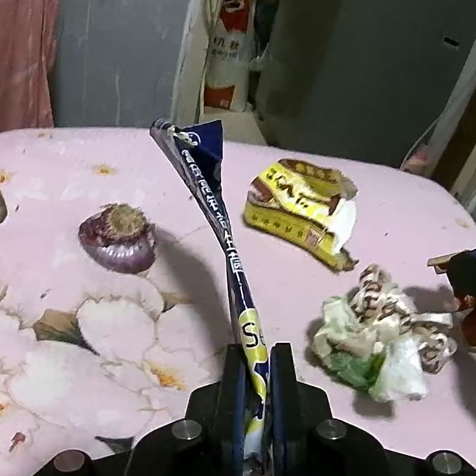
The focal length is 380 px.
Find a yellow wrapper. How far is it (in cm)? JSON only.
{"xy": [297, 200], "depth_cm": 22.5}
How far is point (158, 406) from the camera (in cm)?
12.9
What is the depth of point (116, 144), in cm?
24.9
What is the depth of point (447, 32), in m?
0.887
